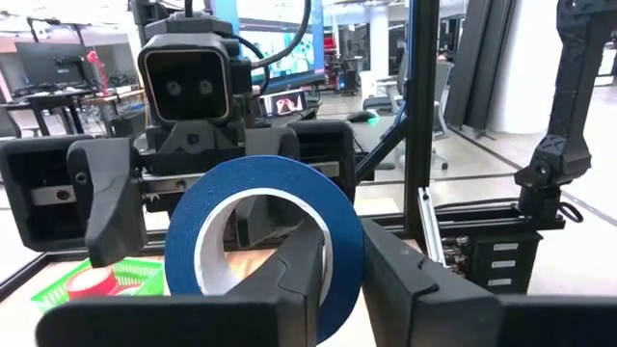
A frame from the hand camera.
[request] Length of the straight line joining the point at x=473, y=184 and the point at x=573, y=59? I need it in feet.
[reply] Around 6.7 ft
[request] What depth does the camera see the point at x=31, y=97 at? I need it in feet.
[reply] Around 9.1 ft
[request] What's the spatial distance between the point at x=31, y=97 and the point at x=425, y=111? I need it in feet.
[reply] Around 11.8 ft
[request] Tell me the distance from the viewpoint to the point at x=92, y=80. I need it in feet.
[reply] Around 10.3 ft
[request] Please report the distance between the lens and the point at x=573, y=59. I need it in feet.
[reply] Around 1.6 ft
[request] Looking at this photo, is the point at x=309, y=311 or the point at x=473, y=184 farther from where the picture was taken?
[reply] The point at x=473, y=184
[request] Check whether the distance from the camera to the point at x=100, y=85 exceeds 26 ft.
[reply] Nope
